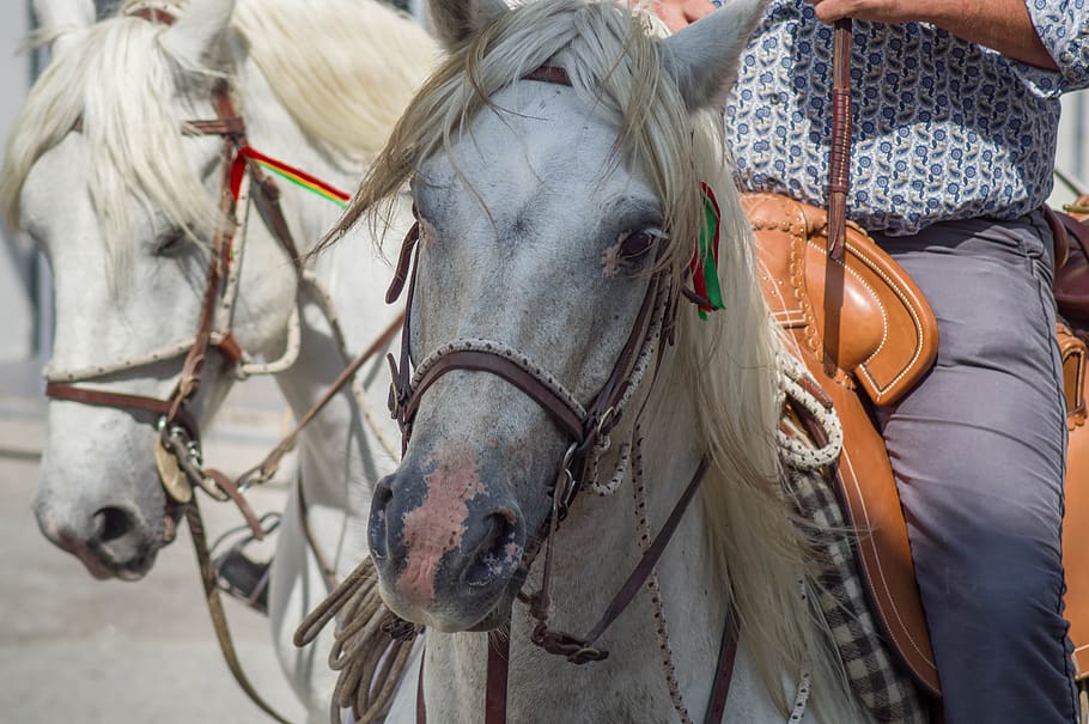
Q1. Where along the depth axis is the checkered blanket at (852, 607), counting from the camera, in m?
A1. 1.94 m.

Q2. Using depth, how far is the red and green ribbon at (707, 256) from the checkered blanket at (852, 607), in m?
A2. 0.44 m.

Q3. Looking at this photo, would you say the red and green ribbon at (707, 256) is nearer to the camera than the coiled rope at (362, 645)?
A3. Yes.

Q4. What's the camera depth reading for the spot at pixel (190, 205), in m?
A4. 2.53 m.

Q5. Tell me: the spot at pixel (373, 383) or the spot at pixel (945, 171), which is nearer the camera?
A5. The spot at pixel (945, 171).

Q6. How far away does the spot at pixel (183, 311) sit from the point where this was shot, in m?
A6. 2.58 m.

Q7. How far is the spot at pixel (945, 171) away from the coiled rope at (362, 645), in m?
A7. 0.86 m.

